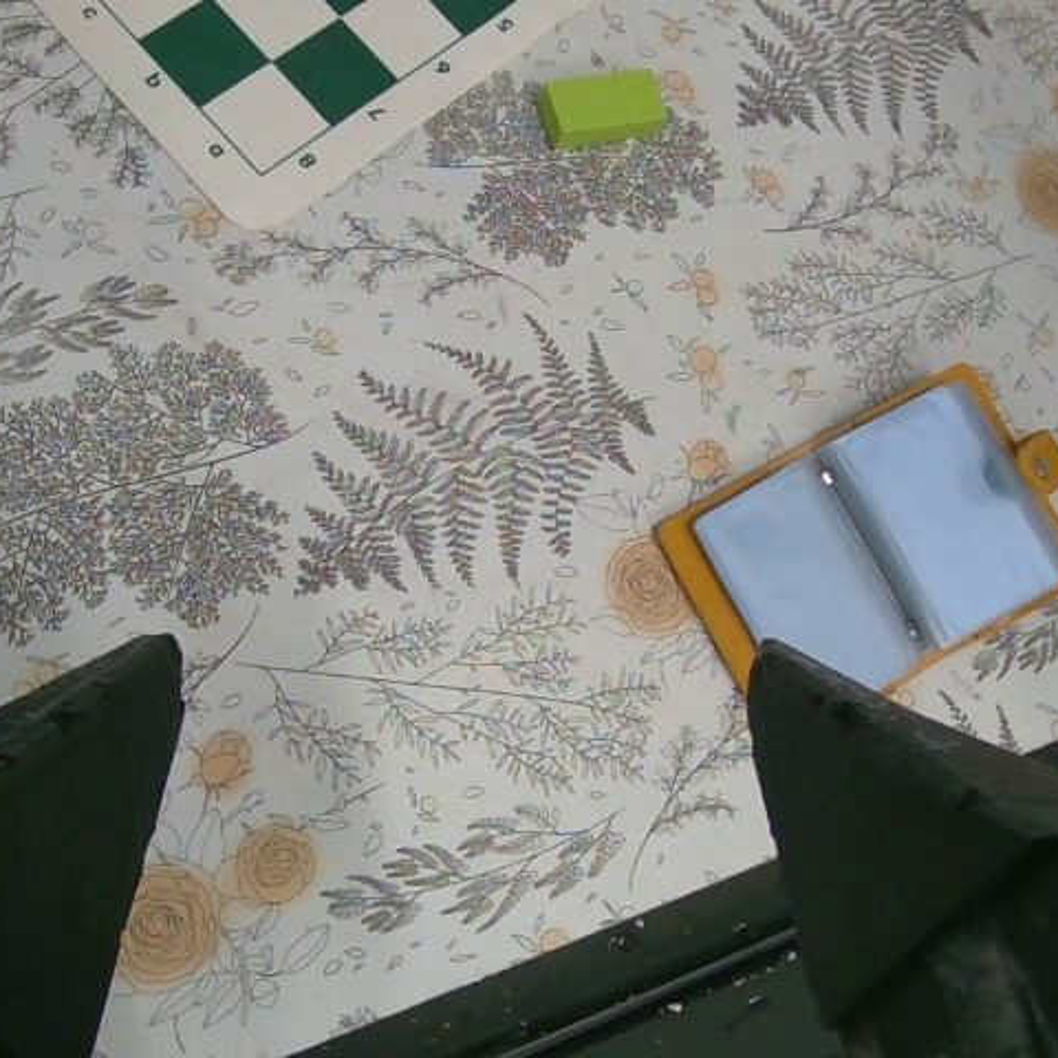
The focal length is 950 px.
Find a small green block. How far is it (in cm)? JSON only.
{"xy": [602, 106], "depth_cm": 39.4}
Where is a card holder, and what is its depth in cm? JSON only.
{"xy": [1041, 463], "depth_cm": 37.5}
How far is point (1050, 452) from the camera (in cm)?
38.1
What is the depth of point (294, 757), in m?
0.332
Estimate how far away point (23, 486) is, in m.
0.331
